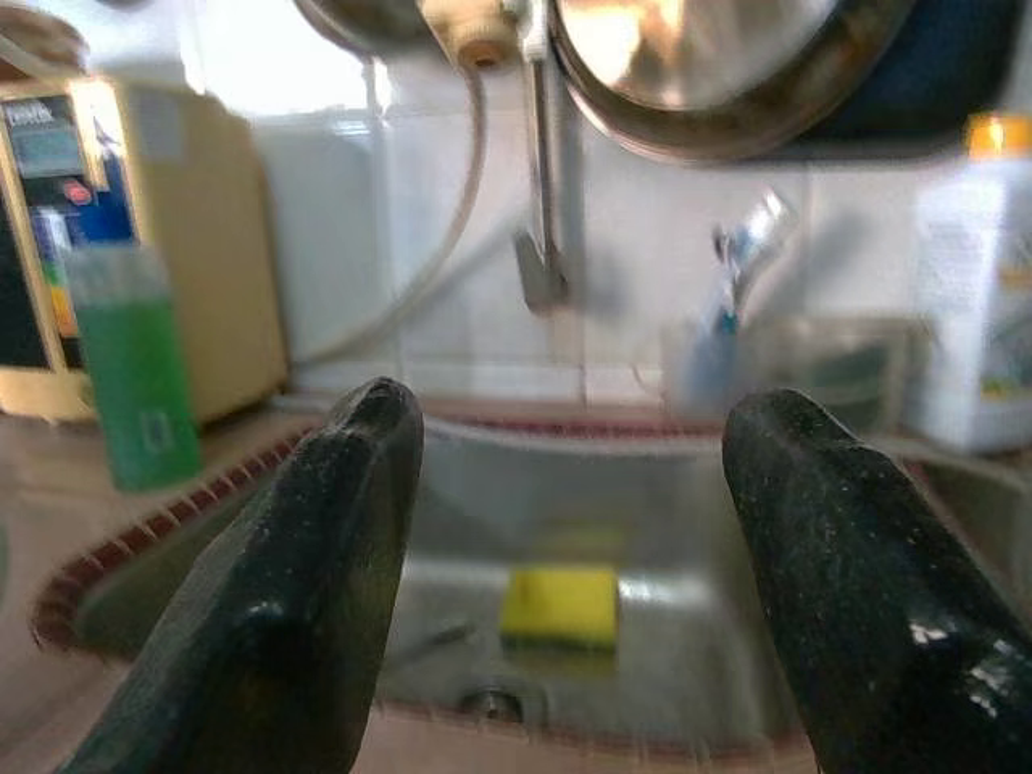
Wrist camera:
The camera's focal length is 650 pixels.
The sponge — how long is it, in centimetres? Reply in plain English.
Measured along its longest side, the sponge is about 9.8cm.

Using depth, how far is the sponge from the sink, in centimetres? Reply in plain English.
Between the sponge and the sink, the distance is 6.8cm.

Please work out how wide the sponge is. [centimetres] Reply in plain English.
Side to side, the width of the sponge is about 6.7cm.

